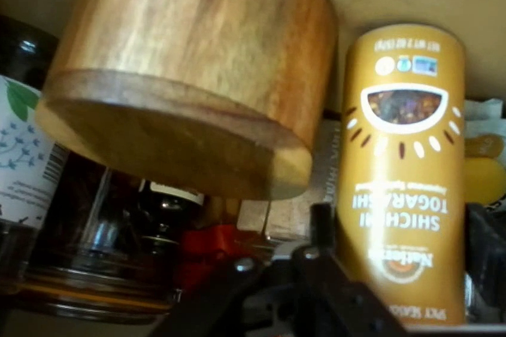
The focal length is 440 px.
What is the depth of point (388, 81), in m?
0.155
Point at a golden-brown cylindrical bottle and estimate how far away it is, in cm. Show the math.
Position in the image: (402, 167)
Endpoints: (339, 175), (463, 175)
Size in pixels = 463 - 339 = 124 px
Physical size: about 4.3 cm
Distance = focal length * physical size / size in pixels = 440 * 4.3 / 124 = 15.3 cm
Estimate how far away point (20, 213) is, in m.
0.215
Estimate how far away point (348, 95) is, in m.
0.167
